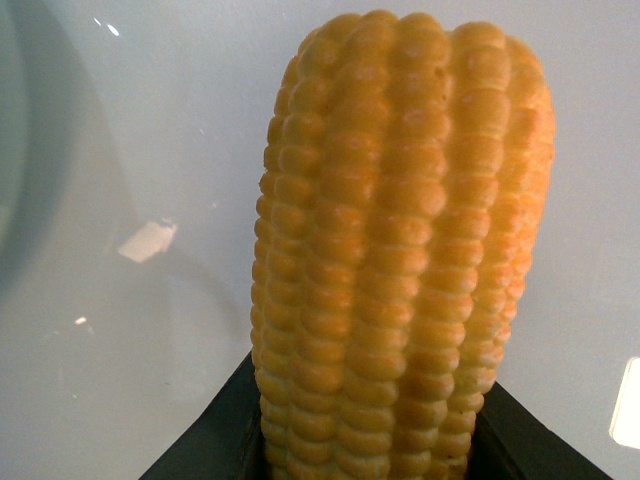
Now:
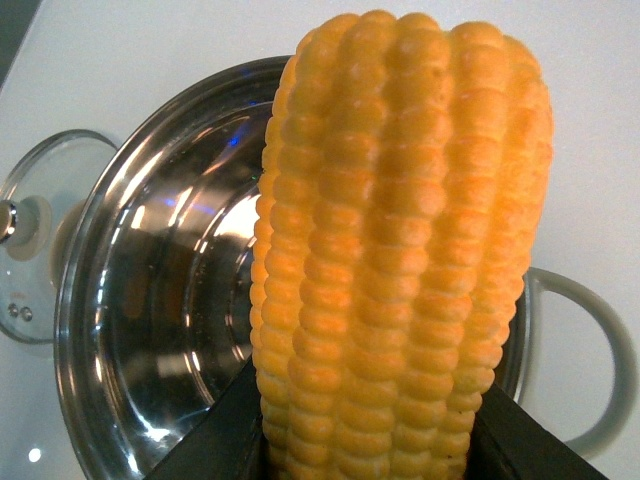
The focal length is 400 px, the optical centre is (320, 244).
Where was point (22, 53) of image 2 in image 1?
out of view
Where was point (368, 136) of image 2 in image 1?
moved
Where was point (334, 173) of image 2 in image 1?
moved
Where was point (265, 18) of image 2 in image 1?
out of view
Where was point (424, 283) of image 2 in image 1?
moved
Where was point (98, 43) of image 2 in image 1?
out of view
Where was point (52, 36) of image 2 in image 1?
out of view
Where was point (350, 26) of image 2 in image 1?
moved
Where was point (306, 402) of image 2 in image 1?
moved
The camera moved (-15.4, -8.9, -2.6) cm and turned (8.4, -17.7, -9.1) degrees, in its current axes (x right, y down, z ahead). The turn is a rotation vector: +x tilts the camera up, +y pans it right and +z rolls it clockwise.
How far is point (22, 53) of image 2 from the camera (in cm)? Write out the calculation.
Same point in image 1: out of view, so can't triangulate
Depth ≈ 50.8 cm
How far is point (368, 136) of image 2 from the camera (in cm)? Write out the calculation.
Same point in image 1: it moved, so can't triangulate
Depth ≈ 5.8 cm
